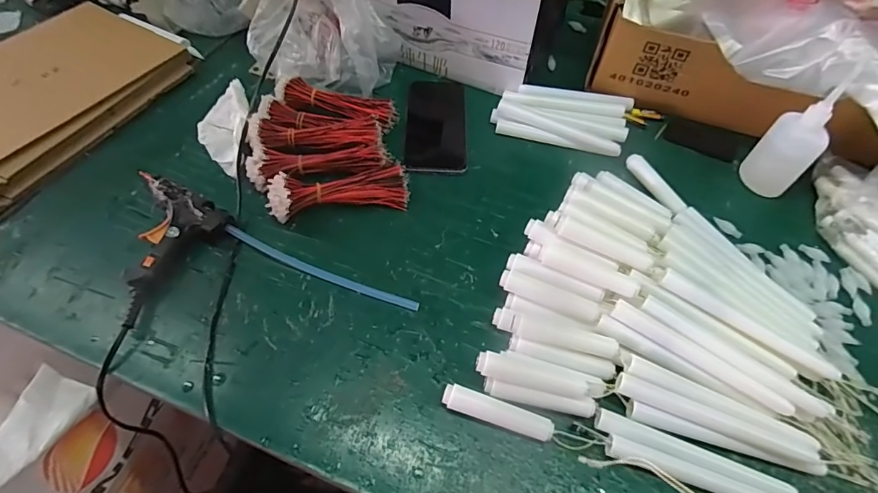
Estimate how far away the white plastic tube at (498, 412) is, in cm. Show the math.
Endpoints: (443, 393), (553, 432)
Real size ≈ 9.4 cm
Apparent size = √((553 - 443)² + (432 - 393)²) = 117 px
Focal length ≈ 470 px
Depth = focal length · real size / apparent size = 470 · 9.4 / 117 = 37.8 cm
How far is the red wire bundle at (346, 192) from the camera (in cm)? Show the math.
Endpoints: (265, 204), (408, 188)
Real size ≈ 15.1 cm
Apparent size = √((408 - 265)² + (204 - 188)²) = 144 px
Depth = focal length · real size / apparent size = 470 · 15.1 / 144 = 49.3 cm
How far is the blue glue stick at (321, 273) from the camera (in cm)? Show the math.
Endpoints: (226, 231), (416, 311)
Real size ≈ 20.1 cm
Apparent size = √((416 - 226)² + (311 - 231)²) = 206 px
Depth = focal length · real size / apparent size = 470 · 20.1 / 206 = 45.9 cm
